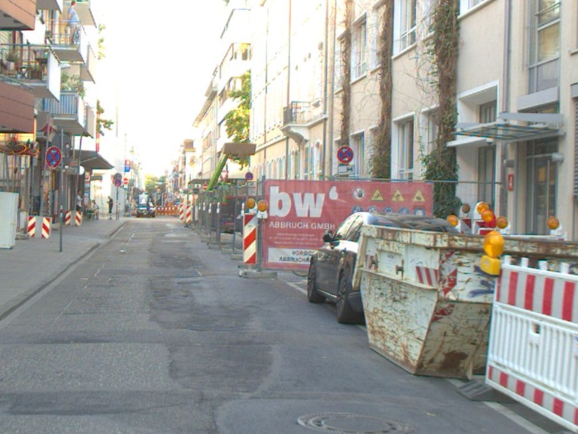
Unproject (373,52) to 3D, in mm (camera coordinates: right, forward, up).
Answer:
(2820, 37373, 5248)

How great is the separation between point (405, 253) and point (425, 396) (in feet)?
6.35

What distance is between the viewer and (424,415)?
8.06 meters

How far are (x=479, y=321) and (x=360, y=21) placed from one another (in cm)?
2517

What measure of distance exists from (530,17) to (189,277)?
8.27 meters

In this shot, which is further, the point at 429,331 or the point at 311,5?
the point at 311,5

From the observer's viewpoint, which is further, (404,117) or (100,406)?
(404,117)

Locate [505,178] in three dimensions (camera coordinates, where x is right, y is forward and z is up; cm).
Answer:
(434, 2290, 75)

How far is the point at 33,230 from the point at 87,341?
93.1 feet

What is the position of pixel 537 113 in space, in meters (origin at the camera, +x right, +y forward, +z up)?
(4.25, 19.63, 1.71)

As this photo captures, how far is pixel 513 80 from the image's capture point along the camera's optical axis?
2265 cm

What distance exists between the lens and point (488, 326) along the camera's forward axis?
31.7 feet

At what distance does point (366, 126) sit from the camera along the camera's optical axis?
3809cm

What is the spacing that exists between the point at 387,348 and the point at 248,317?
3371mm

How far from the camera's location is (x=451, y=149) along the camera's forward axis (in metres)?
26.7

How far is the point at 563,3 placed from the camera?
68.0 feet

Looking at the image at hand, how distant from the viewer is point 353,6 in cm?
4087

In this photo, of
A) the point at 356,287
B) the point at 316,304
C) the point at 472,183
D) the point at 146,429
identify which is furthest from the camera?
the point at 472,183

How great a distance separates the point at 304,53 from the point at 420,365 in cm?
4395

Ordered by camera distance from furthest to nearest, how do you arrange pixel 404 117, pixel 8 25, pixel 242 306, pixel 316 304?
pixel 404 117, pixel 8 25, pixel 316 304, pixel 242 306

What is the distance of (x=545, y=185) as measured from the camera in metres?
21.6

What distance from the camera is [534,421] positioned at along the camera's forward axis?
27.3 ft

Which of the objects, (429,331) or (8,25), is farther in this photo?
(8,25)
